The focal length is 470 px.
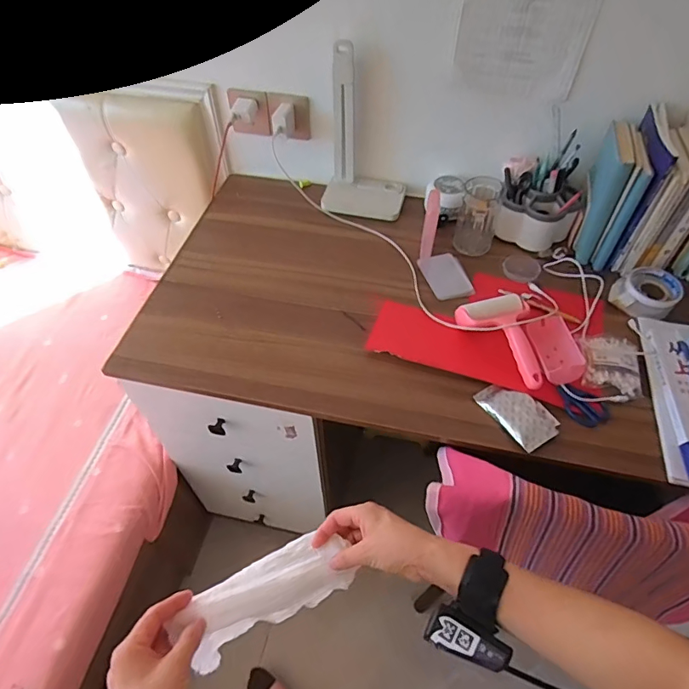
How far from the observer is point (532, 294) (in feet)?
2.853

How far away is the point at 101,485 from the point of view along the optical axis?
1.008 m

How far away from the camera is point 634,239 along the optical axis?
2.750ft

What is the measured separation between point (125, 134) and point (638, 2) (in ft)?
3.377

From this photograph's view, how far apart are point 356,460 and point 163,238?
791mm

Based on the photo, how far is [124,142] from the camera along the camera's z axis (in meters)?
1.105

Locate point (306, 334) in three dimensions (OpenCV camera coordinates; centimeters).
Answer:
(-6.6, -1.7, 82.4)

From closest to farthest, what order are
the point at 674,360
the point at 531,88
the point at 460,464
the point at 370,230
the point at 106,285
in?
1. the point at 460,464
2. the point at 674,360
3. the point at 531,88
4. the point at 370,230
5. the point at 106,285

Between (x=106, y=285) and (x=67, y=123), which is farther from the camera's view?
(x=106, y=285)

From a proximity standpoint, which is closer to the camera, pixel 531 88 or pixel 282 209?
pixel 531 88

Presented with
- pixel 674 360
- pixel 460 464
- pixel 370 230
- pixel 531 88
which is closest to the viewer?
pixel 460 464

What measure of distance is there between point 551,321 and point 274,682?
3.378ft

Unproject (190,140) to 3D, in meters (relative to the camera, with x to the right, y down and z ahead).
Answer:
(-0.347, -0.458, 1.068)

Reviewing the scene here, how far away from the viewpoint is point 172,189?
1175 millimetres

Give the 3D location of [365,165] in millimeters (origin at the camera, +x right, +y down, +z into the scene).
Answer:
(46, -395, 1047)

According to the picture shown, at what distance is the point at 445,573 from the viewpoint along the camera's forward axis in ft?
1.417

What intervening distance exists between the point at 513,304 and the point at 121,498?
2.838 ft

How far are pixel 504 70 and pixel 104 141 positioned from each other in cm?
88.8

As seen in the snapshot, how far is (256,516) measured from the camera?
1241mm

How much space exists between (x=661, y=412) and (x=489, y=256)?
0.401 meters

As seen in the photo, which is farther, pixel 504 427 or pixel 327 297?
pixel 327 297

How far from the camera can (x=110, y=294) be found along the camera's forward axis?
1367mm

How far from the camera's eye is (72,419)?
1.123 metres
